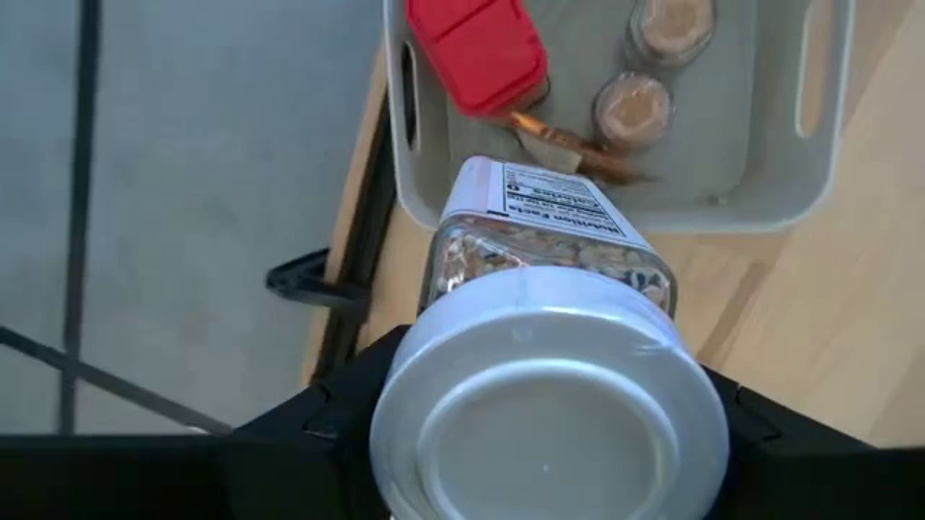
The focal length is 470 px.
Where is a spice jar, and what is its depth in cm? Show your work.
Pixel: (531, 215)
Opposite edges: (437, 231), (641, 237)
Apparent size = sqrt((641 - 437)**2 + (237 - 231)**2) = 204 px
Physical size ~ 3.8 cm
Depth = focal length * physical size / apparent size = 470 * 3.8 / 204 = 8.8 cm
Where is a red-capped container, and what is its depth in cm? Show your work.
Pixel: (477, 35)
Opposite edges: (428, 58), (547, 58)
Apparent size = 547 - 428 = 119 px
Physical size ~ 5.4 cm
Depth = focal length * physical size / apparent size = 470 * 5.4 / 119 = 21.3 cm
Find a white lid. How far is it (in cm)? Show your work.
Pixel: (551, 419)
Opposite edges: (381, 394), (714, 392)
Apparent size = sqrt((714 - 381)**2 + (394 - 392)**2) = 333 px
Physical size ~ 4.2 cm
Depth = focal length * physical size / apparent size = 470 * 4.2 / 333 = 5.9 cm
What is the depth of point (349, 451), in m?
0.063
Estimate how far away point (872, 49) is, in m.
0.248
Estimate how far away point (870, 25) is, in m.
0.246
